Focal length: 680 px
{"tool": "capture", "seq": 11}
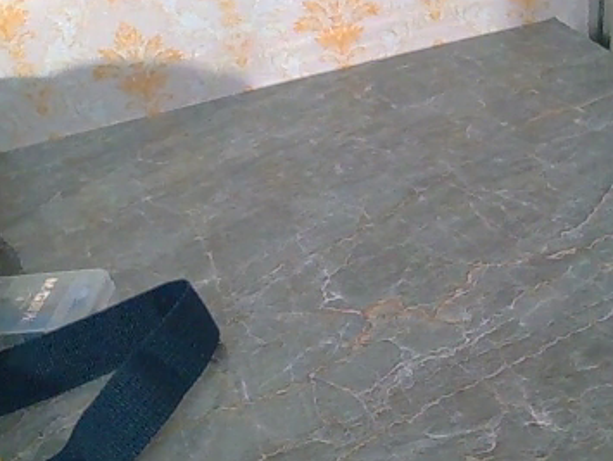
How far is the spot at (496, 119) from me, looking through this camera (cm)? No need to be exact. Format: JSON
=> {"answer_cm": 39}
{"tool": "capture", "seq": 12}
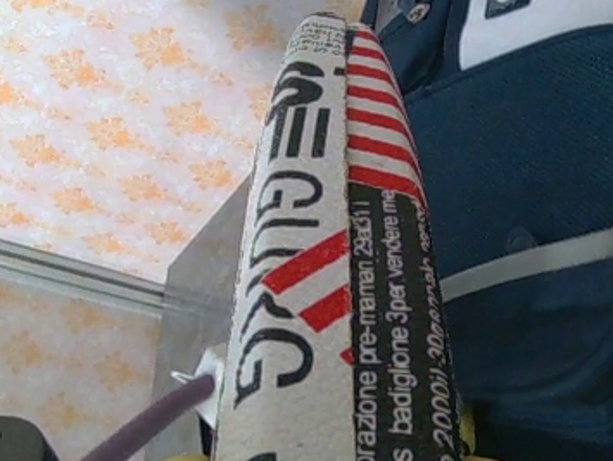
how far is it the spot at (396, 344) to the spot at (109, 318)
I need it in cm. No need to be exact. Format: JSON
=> {"answer_cm": 96}
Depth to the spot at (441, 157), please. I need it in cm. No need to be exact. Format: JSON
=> {"answer_cm": 31}
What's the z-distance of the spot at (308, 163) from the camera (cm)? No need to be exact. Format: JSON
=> {"answer_cm": 9}
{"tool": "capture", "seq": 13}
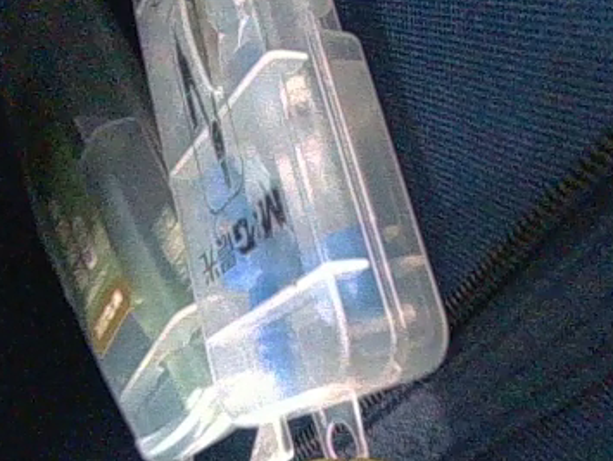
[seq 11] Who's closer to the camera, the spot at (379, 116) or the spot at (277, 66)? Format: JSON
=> {"answer": "spot at (379, 116)"}
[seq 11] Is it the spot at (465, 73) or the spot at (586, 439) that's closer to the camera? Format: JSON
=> {"answer": "spot at (586, 439)"}
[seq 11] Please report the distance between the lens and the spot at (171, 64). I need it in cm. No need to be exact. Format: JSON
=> {"answer_cm": 48}
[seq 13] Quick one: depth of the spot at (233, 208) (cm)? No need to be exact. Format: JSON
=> {"answer_cm": 10}
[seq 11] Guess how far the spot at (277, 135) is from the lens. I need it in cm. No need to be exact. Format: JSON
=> {"answer_cm": 42}
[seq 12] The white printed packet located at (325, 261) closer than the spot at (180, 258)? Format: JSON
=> {"answer": true}
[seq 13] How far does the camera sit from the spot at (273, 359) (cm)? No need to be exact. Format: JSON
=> {"answer_cm": 10}
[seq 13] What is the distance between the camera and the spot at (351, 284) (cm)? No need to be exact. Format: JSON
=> {"answer_cm": 8}
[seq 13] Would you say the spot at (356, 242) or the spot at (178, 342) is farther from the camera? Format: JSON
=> {"answer": "spot at (178, 342)"}
